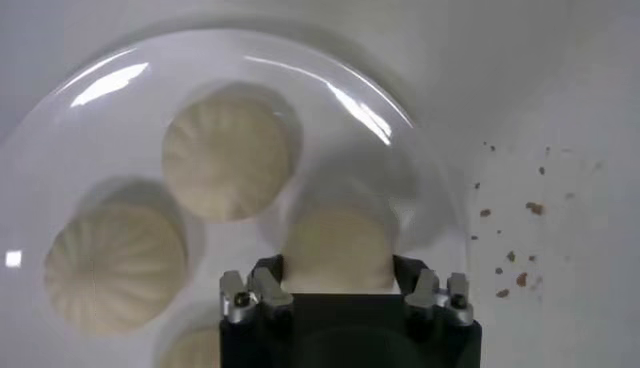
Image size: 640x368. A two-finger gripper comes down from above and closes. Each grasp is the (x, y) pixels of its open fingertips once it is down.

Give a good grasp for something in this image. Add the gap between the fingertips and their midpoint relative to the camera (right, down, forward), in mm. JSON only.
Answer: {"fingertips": [[72, 209], [172, 311]], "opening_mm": 90, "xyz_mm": [-129, 50, 210]}

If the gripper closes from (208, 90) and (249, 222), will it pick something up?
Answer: Yes

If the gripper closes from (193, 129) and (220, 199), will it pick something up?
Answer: No

